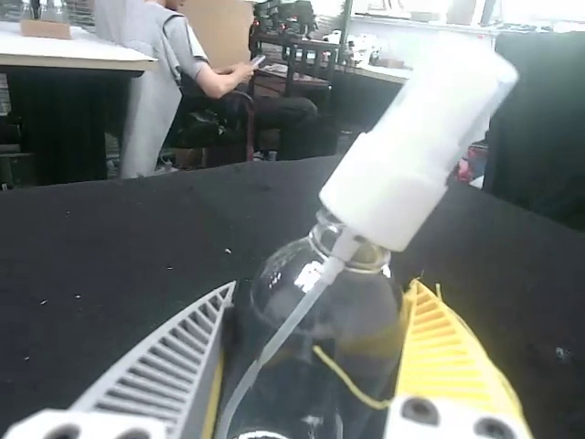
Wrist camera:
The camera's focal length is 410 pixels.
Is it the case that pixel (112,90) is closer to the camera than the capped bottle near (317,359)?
Nope
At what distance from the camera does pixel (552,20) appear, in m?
1.975m
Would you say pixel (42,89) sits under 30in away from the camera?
Nope
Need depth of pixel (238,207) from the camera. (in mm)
357mm
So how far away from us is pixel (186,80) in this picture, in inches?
55.5in
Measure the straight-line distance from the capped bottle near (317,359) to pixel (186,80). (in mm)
1438mm
